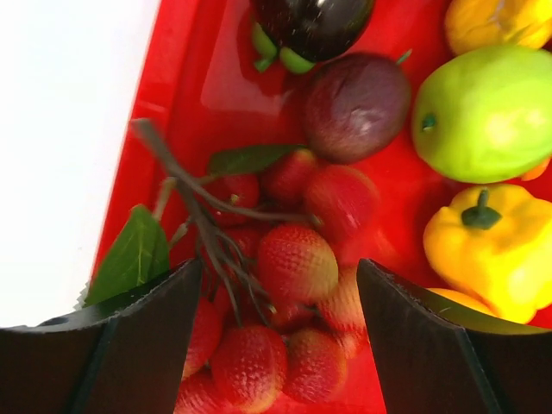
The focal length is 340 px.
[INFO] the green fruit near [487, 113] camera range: 17.2 cm
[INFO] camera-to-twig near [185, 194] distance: 16.3 cm
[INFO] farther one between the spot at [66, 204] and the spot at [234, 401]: the spot at [66, 204]
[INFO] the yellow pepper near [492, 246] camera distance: 19.3 cm
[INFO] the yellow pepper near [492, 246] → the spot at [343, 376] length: 11.3 cm
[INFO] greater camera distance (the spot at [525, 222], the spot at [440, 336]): the spot at [525, 222]
